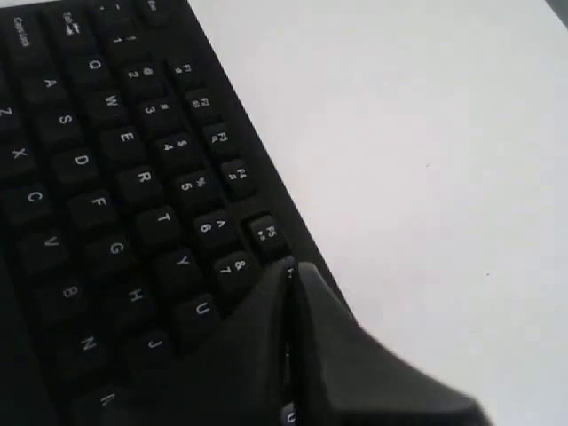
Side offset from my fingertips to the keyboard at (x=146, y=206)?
5.4 cm to the left or so.

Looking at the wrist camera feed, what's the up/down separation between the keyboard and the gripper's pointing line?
0.9 cm up.

